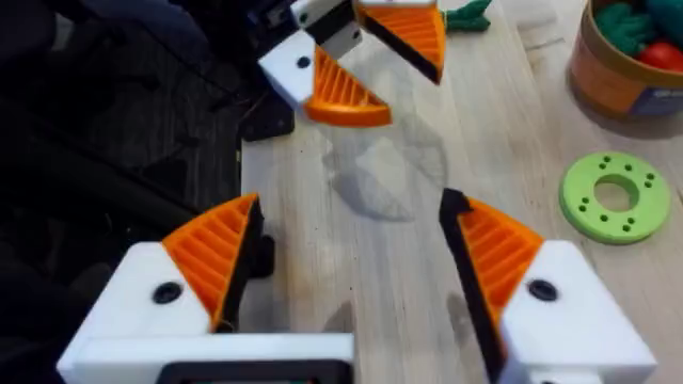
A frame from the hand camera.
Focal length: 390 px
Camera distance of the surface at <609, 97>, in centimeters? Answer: The surface at <609, 97> is at a depth of 37.7 cm.
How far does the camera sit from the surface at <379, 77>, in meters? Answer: The range from the camera to the surface at <379, 77> is 0.492 m.
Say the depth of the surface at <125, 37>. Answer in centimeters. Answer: The range from the camera to the surface at <125, 37> is 212.0 cm.
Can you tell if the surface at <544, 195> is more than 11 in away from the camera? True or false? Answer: true
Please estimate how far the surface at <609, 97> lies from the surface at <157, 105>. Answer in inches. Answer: The real-world distance between the surface at <609, 97> and the surface at <157, 105> is approximately 75.4 in.
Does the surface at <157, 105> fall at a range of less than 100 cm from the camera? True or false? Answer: false
